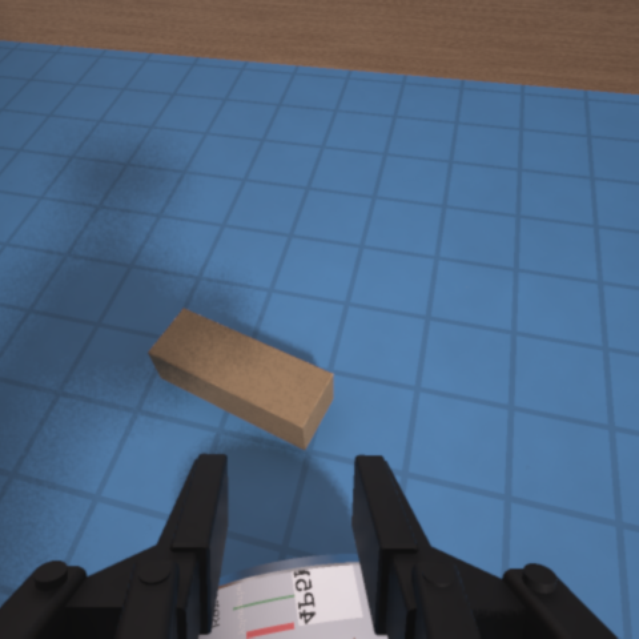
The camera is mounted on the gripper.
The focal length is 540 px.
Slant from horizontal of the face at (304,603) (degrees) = 6
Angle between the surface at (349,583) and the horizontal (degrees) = 28
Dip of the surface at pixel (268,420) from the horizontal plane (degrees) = 90
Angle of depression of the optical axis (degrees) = 55
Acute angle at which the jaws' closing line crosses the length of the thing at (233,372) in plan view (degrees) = 29
